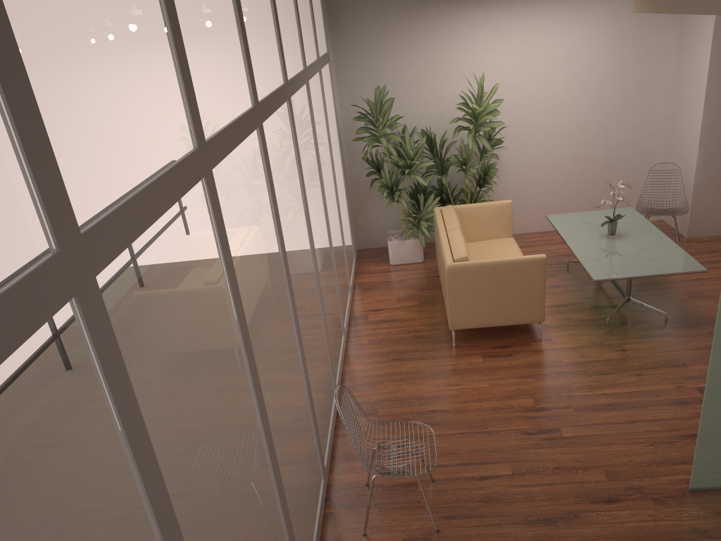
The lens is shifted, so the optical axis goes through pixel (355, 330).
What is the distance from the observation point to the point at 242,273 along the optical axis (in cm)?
260

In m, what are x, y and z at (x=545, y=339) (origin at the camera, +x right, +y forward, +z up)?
(1.72, 5.65, -0.08)

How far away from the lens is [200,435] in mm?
1954

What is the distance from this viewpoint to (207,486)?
6.49ft

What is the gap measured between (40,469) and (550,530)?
10.5 feet

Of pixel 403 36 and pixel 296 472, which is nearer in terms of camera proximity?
pixel 296 472

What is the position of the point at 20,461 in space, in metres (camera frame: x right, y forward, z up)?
(-0.58, 1.08, -0.23)

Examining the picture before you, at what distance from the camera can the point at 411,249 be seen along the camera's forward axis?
7.60 meters

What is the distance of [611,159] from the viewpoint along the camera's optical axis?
7.67 meters

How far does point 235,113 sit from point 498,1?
216 inches

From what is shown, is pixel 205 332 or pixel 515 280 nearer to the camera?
pixel 205 332

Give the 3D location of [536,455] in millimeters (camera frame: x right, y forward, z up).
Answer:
(1242, 4269, -855)

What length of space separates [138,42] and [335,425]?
3.51 metres

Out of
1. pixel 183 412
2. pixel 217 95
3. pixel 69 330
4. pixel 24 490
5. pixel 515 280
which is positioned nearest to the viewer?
pixel 24 490

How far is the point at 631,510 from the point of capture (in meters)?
3.73

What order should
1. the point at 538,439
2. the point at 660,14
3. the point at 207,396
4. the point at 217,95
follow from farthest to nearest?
the point at 660,14 > the point at 538,439 > the point at 217,95 > the point at 207,396

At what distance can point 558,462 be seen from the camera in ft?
13.7

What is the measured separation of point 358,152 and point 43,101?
680cm

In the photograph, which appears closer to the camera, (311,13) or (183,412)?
(183,412)

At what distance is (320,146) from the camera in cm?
543

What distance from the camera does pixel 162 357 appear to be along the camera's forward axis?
5.63 ft

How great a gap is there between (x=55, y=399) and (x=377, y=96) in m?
6.38

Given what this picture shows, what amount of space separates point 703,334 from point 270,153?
417cm
